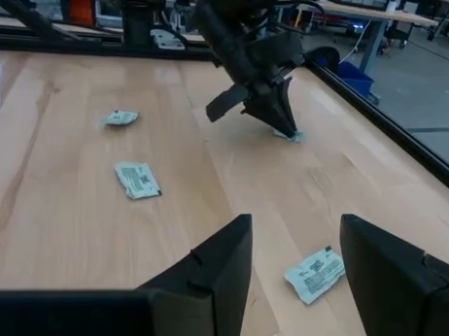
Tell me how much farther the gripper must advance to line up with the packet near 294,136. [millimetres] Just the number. 348
